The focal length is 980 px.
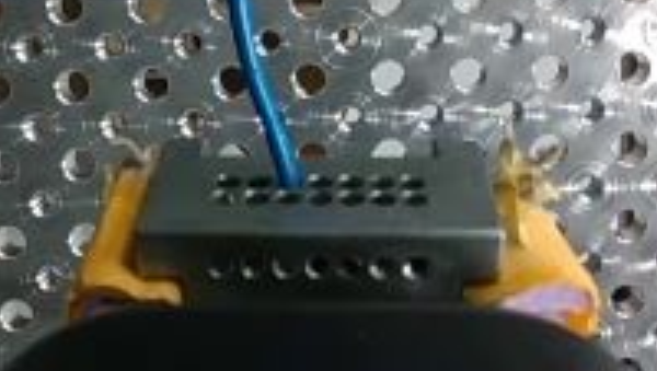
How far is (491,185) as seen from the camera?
0.12m

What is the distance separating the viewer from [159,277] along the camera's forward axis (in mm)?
115

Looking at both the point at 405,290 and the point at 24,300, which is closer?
the point at 405,290

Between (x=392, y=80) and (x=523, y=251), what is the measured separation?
0.436 ft

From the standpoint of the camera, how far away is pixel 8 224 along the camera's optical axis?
0.26 meters

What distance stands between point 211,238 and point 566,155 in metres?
0.16

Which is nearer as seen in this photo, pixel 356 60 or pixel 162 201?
pixel 162 201

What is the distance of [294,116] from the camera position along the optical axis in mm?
249

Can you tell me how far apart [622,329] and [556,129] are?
56mm

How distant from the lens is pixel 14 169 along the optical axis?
0.25 meters

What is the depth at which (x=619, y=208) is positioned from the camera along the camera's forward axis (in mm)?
253

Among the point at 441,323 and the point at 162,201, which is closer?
the point at 441,323

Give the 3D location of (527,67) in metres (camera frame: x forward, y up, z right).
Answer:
(0.245, 0.030, 0.050)

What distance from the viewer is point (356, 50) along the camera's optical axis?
0.803 feet

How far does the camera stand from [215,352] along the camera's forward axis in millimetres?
83

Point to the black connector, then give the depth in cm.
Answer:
[313,211], 11.5 cm

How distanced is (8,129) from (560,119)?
0.14 metres

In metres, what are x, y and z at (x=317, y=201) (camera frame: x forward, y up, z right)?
(0.118, -0.002, -0.001)
